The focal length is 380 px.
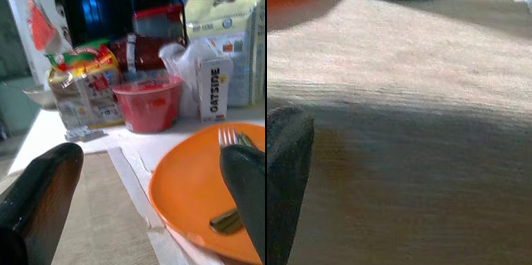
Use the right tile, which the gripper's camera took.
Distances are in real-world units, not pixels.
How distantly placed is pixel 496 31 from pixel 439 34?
3.5 cm

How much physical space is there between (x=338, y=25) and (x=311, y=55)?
37 mm

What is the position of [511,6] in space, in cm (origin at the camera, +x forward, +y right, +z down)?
(23.1, 7.2, -8.1)

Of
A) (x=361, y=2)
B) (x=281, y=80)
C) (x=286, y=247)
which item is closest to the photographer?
(x=286, y=247)

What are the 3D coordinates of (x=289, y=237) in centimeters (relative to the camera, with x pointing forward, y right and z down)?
(8.4, -2.4, 2.3)

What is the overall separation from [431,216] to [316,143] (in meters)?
0.051

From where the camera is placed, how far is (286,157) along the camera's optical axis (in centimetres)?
7.8

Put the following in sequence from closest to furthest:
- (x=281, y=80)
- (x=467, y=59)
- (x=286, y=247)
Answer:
1. (x=286, y=247)
2. (x=281, y=80)
3. (x=467, y=59)

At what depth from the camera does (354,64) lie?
5.27 inches

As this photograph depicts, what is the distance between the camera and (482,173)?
0.131 meters

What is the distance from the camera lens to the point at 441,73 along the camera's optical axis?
0.136 m

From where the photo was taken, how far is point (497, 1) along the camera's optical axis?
0.237m

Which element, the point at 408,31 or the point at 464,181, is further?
the point at 408,31

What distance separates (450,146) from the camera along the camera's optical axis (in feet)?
0.411

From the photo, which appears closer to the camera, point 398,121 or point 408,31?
point 398,121

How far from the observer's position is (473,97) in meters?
0.124

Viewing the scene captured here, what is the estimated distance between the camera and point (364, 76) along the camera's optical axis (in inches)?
4.98

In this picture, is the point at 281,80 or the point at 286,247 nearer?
the point at 286,247

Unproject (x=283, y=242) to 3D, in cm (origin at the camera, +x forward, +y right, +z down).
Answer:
(7.9, -2.4, 2.3)

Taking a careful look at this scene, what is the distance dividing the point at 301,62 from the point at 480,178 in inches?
2.95

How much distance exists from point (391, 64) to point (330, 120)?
0.034m

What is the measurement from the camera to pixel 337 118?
0.392 ft

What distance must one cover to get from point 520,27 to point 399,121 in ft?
0.383
